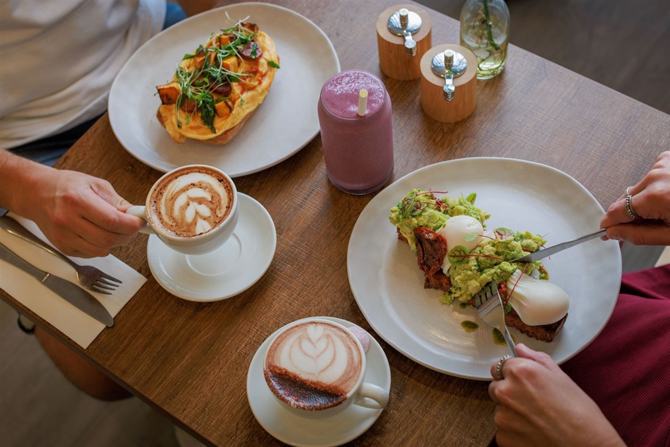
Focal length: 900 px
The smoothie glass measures 7 cm across.
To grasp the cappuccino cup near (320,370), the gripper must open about 9 cm.
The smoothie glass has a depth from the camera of 92 cm.
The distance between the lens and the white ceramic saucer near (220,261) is 97 cm.
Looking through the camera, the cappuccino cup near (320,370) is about 82 cm away.
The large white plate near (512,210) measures 27 cm across.
